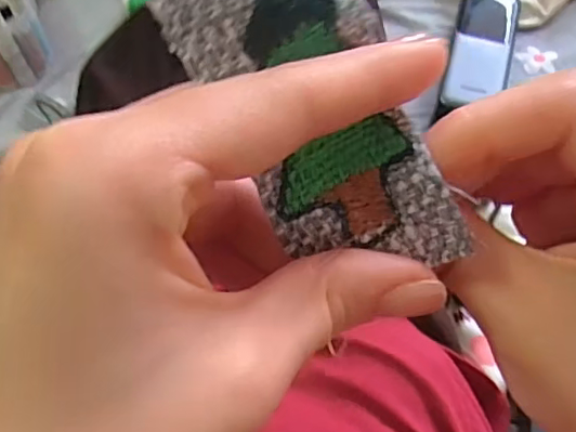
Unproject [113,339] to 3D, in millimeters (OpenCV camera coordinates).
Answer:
(-26, 19, 98)

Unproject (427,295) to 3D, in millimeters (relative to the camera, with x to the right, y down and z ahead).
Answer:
(29, 17, 134)

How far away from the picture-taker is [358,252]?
13.3 cm

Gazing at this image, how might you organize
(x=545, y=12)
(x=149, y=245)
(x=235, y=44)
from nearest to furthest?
(x=149, y=245)
(x=235, y=44)
(x=545, y=12)

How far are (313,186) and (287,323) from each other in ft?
0.10

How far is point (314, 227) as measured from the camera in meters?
0.14

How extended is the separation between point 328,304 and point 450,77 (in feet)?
1.51

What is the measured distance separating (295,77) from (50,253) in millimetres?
49

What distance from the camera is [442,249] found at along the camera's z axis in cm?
13.9

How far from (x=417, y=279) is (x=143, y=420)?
6.3 centimetres

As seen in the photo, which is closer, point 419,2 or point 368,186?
point 368,186

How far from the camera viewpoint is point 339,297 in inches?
5.12

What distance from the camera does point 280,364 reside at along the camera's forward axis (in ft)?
0.38

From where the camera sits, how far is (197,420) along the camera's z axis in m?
0.10

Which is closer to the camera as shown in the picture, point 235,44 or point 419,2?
point 235,44

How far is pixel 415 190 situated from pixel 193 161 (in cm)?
5.3

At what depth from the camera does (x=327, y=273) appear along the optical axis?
0.13 metres

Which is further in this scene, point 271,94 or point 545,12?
point 545,12

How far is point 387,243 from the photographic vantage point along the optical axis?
0.14 metres

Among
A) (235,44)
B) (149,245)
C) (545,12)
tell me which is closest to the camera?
(149,245)

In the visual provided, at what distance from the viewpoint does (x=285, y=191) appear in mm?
133

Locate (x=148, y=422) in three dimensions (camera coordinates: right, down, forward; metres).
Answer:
(-0.021, 0.032, 0.100)

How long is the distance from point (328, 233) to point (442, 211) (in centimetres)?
2.4
